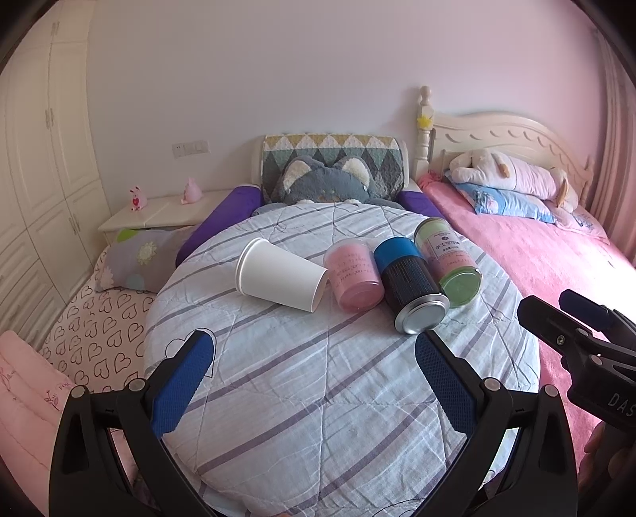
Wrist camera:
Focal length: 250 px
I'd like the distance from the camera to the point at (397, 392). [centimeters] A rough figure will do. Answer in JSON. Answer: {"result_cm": 20}
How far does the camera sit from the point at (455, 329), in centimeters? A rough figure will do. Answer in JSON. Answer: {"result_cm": 25}
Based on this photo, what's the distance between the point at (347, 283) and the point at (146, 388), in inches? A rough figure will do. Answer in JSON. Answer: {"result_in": 9}
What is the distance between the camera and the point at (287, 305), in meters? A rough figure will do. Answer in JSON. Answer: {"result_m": 0.28}
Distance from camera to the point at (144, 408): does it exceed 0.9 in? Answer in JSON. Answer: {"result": true}
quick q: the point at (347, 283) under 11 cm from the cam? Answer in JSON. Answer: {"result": false}
